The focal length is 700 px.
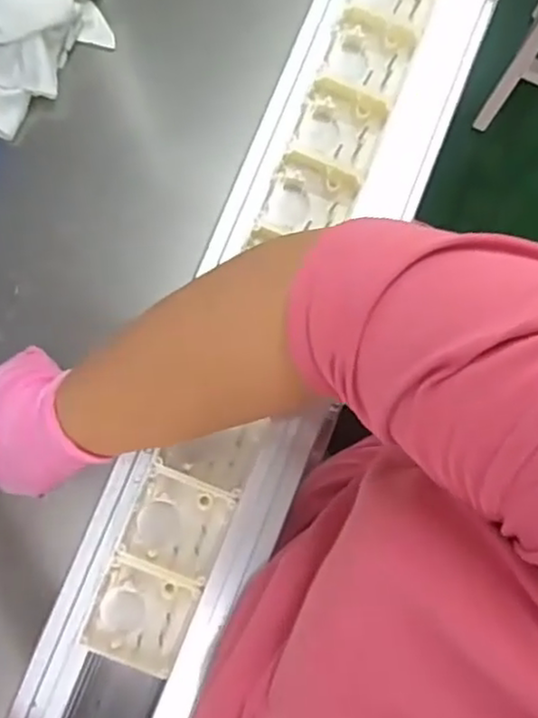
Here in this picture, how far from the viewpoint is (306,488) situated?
397mm

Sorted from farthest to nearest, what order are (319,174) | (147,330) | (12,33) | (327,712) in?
(12,33), (319,174), (147,330), (327,712)

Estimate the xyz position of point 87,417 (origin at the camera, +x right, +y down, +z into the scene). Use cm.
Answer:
(-9.8, 3.1, 37.3)

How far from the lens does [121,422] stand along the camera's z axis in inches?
14.81

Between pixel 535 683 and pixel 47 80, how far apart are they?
529mm

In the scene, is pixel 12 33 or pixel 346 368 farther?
pixel 12 33

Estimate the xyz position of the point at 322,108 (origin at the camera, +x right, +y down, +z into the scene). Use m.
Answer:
(0.032, -0.153, 0.425)

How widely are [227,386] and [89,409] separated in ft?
0.245

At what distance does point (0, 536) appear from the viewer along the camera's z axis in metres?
0.538

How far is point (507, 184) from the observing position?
4.687 feet

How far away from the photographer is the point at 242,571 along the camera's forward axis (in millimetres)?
397

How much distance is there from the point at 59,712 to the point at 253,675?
0.142m

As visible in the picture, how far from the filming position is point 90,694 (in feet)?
1.616

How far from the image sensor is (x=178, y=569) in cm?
39.0

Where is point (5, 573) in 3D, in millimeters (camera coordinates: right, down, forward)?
(-204, 166, 538)

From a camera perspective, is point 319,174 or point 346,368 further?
point 319,174

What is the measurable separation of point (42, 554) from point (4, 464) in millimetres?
162

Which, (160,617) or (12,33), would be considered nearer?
(160,617)

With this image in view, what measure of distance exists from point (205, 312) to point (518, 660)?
22.8cm

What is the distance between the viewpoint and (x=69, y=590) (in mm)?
389

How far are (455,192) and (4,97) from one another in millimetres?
1069

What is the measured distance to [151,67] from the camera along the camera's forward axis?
2.529 feet

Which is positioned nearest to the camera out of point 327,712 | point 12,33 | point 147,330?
point 327,712
